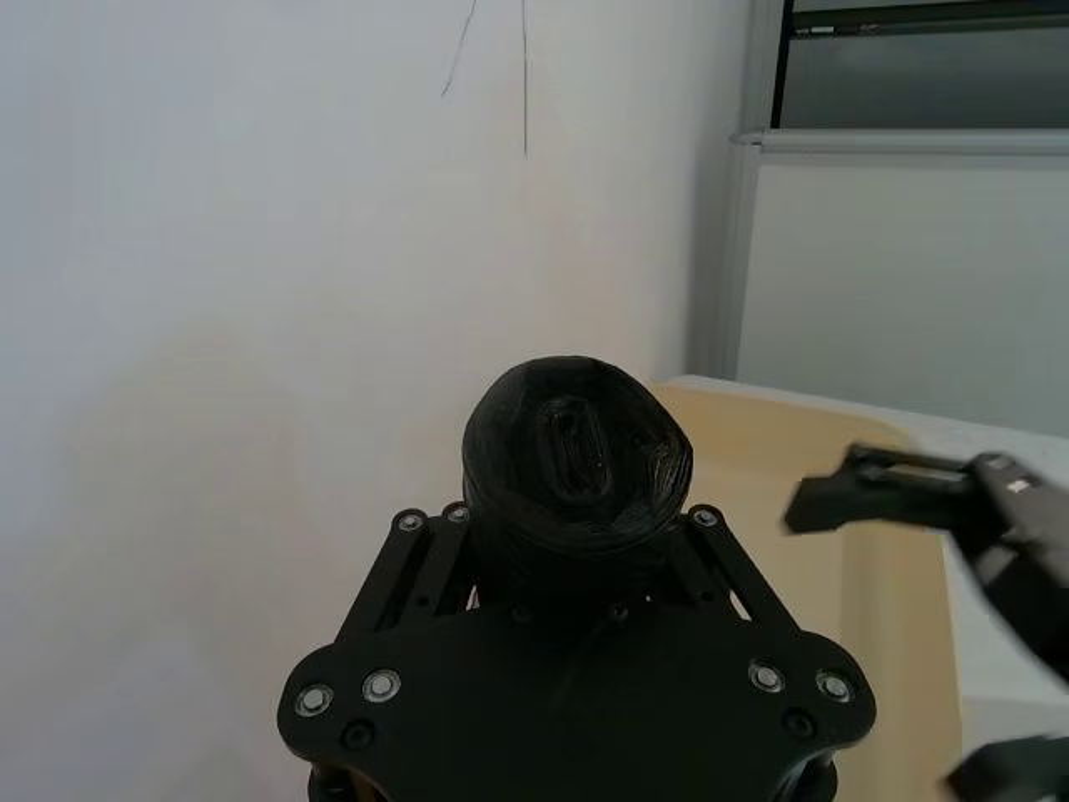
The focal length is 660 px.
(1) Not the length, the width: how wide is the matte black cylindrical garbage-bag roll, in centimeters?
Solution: About 4.4 cm
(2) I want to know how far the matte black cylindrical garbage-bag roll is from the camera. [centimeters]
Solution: About 13.1 cm
